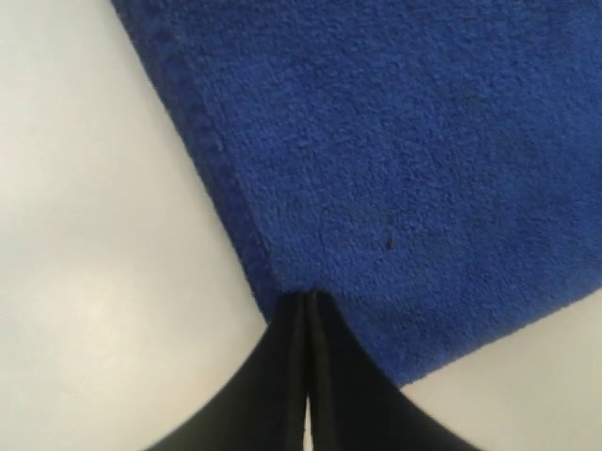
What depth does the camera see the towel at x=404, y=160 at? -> 12.0 cm
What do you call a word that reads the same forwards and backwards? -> A palindrome
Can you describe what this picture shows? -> A folded blue towel lies on a pale, smooth surface, with the dark tip of a gripper pointing at it from the bottom of the view.
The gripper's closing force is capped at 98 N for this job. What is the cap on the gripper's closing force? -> The closing force is capped at 98 N.
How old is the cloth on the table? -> Can't tell from the photo.
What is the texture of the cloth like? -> Soft and fuzzy
